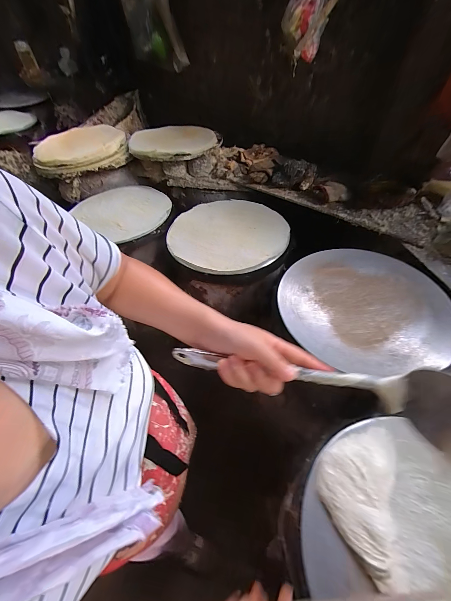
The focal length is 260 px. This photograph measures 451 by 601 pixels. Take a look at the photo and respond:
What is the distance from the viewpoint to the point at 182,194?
3.802ft

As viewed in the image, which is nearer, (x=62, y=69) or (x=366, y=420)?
(x=366, y=420)

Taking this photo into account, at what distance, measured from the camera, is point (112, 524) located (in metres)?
0.193

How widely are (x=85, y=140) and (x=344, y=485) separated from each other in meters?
1.454

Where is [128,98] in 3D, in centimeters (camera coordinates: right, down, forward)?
(-59.2, -122.7, 158.7)

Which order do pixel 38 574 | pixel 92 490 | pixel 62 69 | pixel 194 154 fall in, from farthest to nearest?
pixel 62 69 → pixel 194 154 → pixel 92 490 → pixel 38 574

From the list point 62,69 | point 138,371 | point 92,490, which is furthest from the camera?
point 62,69

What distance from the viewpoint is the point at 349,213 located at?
807 mm

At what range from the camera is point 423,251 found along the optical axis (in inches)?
27.51

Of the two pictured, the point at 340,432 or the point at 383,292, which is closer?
the point at 340,432

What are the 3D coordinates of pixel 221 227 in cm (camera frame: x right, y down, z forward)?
(-1.2, -23.1, 83.0)

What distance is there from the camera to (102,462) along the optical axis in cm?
24.0

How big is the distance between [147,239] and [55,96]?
1660 mm

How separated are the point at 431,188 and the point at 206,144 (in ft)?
2.631

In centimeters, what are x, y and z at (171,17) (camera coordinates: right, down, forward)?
(-25.3, -132.2, 122.0)

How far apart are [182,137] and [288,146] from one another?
0.551 meters

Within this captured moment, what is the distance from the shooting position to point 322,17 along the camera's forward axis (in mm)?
786

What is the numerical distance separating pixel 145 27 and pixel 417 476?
6.345 ft

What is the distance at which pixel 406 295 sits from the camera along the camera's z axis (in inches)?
23.37

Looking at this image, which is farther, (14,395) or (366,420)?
(366,420)

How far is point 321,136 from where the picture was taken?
124.2 cm

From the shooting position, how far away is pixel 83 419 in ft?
0.764

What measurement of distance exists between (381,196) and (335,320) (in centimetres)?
45.6
